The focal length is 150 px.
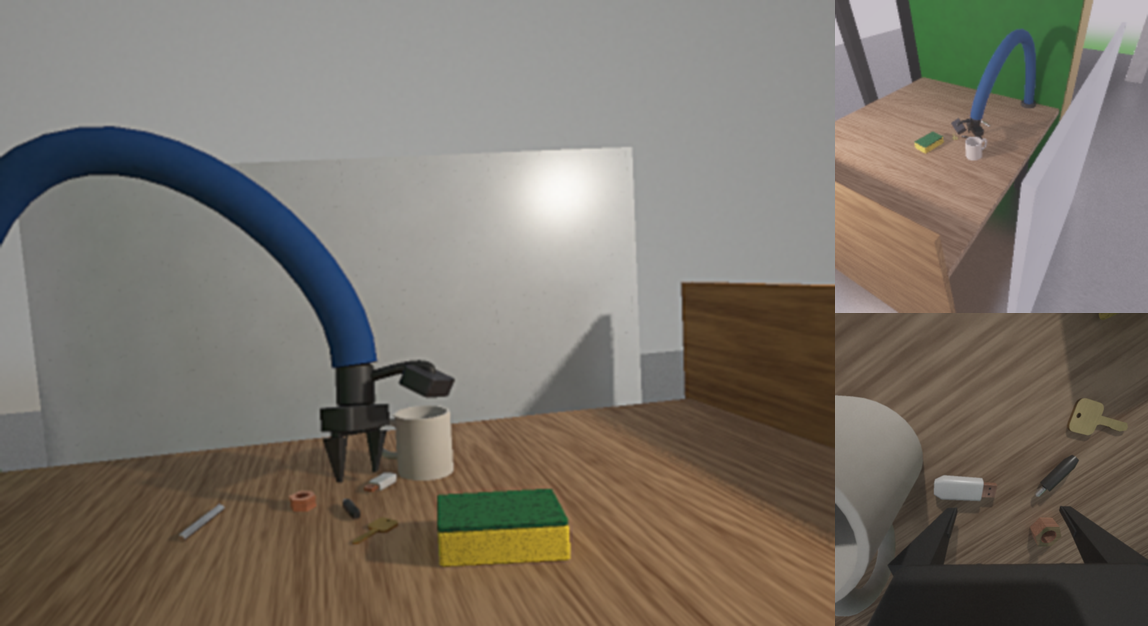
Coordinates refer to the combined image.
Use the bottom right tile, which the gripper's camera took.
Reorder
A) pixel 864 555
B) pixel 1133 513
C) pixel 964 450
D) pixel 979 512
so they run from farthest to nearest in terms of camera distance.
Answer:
pixel 1133 513 > pixel 979 512 > pixel 964 450 > pixel 864 555

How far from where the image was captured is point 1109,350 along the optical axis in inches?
4.32

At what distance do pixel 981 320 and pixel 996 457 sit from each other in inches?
3.35

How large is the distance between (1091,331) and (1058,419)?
5.8 cm

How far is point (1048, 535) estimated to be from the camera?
0.536 ft

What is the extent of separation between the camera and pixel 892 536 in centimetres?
10.8

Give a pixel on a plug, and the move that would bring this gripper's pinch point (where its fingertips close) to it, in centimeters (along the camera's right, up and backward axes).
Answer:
(1057, 474), offset (4.3, 2.6, -1.1)

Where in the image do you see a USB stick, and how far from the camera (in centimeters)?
(963,488), 11.9 centimeters

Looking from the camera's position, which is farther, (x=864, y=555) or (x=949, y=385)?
(x=949, y=385)

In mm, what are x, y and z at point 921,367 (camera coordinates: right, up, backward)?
(-42, 61, -93)

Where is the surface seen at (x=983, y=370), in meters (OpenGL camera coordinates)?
(-0.005, 0.064, -0.100)

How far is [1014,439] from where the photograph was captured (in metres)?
0.122

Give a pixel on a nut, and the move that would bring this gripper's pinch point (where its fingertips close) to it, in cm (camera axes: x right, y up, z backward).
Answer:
(1043,527), offset (3.7, -2.5, -3.0)

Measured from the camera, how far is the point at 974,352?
9.5cm

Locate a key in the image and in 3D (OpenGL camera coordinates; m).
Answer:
(1091, 418), at (0.080, 0.041, -0.124)

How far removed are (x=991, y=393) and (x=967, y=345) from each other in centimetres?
3.0

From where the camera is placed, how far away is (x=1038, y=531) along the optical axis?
15.0 cm

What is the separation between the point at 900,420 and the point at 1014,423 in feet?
0.250

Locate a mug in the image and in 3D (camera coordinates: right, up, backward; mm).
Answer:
[868, 494], at (-37, -8, -47)

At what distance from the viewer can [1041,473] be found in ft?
0.456

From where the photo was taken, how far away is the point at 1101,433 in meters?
0.135

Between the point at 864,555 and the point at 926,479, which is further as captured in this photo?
the point at 926,479
